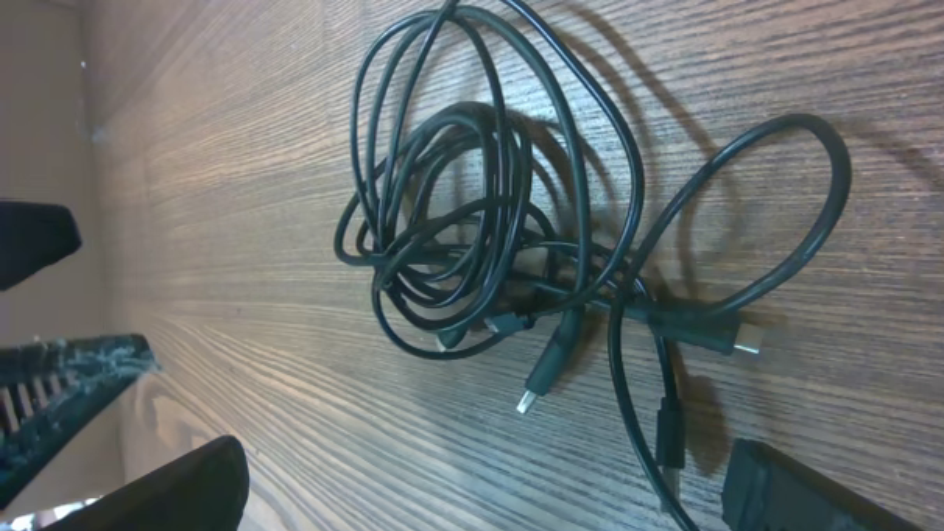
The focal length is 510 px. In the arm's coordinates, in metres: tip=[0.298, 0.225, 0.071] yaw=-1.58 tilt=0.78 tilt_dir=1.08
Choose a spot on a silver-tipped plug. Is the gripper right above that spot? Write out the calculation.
Silver-tipped plug: at (533, 396)
Going straight down, the gripper lands at: (666, 375)
Gap right in the picture ≈ -0.051 m
Gap up in the picture ≈ -0.017 m
Picture right, in the arm's axes = (cos(yaw), sin(yaw)) = (cos(-1.58), sin(-1.58)) = (-0.009, -1.000)
Picture up, in the arm's axes = (-sin(yaw), cos(yaw)) = (1.000, -0.009)
Move = gap right × picture right + gap up × picture up = -0.051 × (-0.009, -1.000) + (-0.017) × (1.000, -0.009) = (-0.017, 0.051) m
Target = tip + move = (0.298, 0.225) + (-0.017, 0.051) = (0.281, 0.276) m
Distance to move = √((-0.017)² + 0.051²) = 0.054 m
Lined up (within 0.02 m)? 0.054 ≥ 0.02, so no
